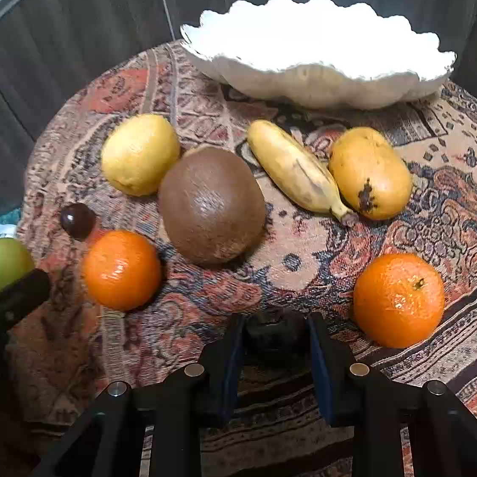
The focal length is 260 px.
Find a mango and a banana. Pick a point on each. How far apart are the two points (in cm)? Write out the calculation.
Mango: at (370, 171), depth ≈ 13.2 cm
Banana: at (297, 167), depth ≈ 14.9 cm
Difference across the image ≈ 4.0 cm
Depth difference = 14.9 - 13.2 = 1.7 cm
Straight-line distance = sqrt(difference across the image^2 + depth difference^2) = sqrt(4.0^2 + 1.7^2) = 4.3 cm
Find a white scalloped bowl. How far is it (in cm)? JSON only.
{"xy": [313, 83], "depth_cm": 14.8}
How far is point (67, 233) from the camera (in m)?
0.161
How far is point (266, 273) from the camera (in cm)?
14.5
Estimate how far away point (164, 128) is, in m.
0.149
